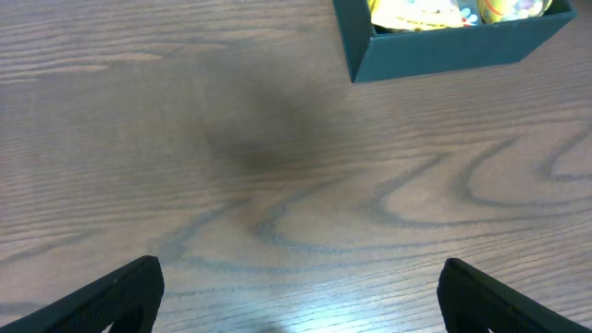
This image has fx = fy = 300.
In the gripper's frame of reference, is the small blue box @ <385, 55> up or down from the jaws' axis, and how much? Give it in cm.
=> up by 4.1
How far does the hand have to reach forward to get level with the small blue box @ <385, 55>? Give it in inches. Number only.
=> 9.3
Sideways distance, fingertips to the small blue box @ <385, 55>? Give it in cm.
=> right by 8.4
